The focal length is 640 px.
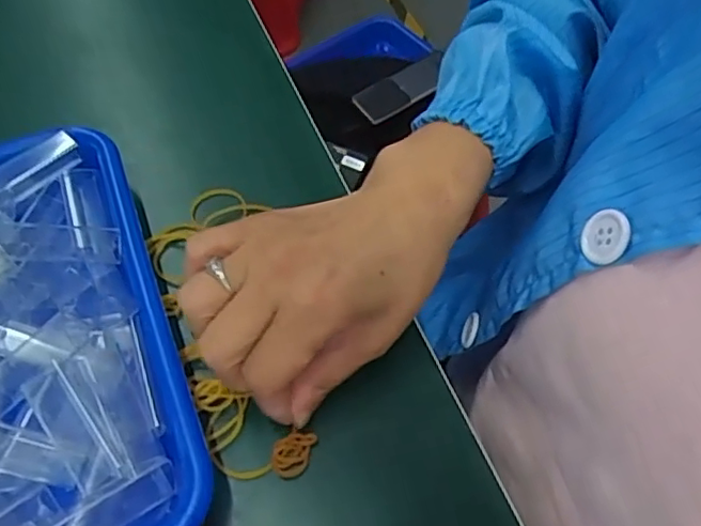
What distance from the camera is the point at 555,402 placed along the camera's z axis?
271 mm

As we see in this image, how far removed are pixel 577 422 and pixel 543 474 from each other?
0.161 ft

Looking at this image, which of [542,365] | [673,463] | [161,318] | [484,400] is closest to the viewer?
[673,463]

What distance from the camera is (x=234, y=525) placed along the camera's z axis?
28.0cm

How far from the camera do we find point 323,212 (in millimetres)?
287

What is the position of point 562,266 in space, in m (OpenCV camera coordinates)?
(0.084, 0.001, 0.255)

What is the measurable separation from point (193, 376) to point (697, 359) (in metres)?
0.218

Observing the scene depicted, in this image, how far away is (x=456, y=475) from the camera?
0.283 m

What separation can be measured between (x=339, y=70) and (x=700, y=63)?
61.1 centimetres

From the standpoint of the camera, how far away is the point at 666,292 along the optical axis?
0.697ft

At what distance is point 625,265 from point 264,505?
0.592 ft

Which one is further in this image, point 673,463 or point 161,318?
point 161,318

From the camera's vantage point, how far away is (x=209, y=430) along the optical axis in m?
0.297

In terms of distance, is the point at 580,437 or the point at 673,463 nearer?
the point at 673,463

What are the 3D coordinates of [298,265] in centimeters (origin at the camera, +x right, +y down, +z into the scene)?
(-2.1, 0.1, 25.3)

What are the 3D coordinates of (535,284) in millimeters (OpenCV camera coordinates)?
(79, 9, 274)

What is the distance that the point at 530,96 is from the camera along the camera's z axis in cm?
32.6

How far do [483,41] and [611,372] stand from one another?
0.179m

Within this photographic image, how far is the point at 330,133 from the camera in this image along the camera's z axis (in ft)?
2.431

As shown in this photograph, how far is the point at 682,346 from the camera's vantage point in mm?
206

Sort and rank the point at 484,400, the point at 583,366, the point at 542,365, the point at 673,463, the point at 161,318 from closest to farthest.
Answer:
the point at 673,463, the point at 583,366, the point at 542,365, the point at 161,318, the point at 484,400

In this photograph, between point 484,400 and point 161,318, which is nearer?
point 161,318

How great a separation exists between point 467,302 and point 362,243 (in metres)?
0.129
